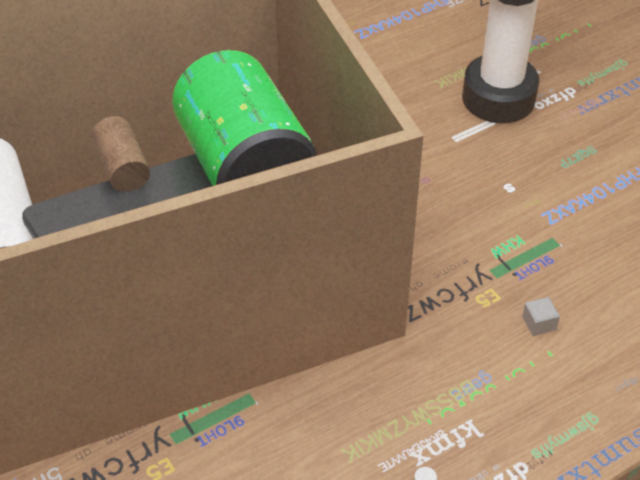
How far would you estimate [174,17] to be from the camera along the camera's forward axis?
2.978 ft

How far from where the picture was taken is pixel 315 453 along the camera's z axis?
0.83 m

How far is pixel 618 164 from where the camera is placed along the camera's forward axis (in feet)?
3.38

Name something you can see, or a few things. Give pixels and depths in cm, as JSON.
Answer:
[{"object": "block", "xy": [540, 316], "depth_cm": 89.0}]

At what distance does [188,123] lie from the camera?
0.80 meters

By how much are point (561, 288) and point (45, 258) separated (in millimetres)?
445

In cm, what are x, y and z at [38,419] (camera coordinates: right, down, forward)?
(-19.7, 12.6, 79.3)

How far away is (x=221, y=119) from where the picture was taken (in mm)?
769

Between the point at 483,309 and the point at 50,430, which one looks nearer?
the point at 50,430

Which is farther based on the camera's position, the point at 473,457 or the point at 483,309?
the point at 483,309

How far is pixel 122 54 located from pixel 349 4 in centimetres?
34.7

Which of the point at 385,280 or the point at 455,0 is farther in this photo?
the point at 455,0

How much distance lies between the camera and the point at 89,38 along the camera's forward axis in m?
0.89

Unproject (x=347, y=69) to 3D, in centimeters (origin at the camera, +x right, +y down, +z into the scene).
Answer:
(2.0, -12.3, 81.4)

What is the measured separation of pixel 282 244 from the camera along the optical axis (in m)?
0.76

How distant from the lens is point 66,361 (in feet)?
2.49

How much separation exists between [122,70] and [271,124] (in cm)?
22.3

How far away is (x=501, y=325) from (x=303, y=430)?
186 mm
